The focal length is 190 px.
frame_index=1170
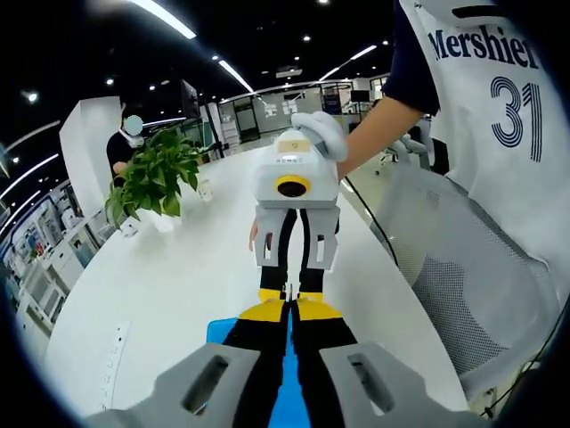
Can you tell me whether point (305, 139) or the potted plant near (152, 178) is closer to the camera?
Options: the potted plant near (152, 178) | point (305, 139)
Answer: point (305, 139)
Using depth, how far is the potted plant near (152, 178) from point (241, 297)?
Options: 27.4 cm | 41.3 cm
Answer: 41.3 cm
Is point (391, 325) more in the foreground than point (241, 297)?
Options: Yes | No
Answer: Yes
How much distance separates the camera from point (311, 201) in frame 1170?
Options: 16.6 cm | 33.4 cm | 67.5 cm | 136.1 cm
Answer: 16.6 cm
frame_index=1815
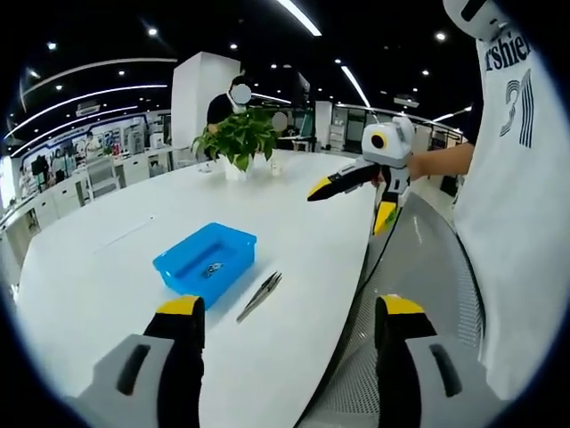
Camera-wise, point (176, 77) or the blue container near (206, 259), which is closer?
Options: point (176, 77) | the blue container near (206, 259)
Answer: the blue container near (206, 259)
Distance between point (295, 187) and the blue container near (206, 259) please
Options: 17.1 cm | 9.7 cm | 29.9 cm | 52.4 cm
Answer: 52.4 cm
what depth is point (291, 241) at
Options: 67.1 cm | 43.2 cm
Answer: 43.2 cm
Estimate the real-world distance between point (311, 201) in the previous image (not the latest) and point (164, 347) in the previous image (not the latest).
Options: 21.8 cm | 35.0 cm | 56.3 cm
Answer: 35.0 cm
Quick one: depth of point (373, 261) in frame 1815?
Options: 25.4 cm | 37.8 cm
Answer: 37.8 cm
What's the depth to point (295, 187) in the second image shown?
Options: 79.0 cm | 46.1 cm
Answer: 79.0 cm
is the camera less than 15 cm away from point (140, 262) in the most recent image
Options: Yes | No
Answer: No
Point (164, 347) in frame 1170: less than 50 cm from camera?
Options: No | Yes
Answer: Yes
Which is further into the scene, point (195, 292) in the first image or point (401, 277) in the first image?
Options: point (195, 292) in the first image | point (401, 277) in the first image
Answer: point (195, 292) in the first image
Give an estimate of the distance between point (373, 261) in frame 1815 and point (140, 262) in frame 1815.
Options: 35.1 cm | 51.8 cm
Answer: 51.8 cm
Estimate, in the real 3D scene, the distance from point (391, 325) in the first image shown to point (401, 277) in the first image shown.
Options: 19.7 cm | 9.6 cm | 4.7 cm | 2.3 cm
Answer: 9.6 cm
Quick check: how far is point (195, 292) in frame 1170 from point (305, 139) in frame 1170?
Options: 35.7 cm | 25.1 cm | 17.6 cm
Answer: 35.7 cm
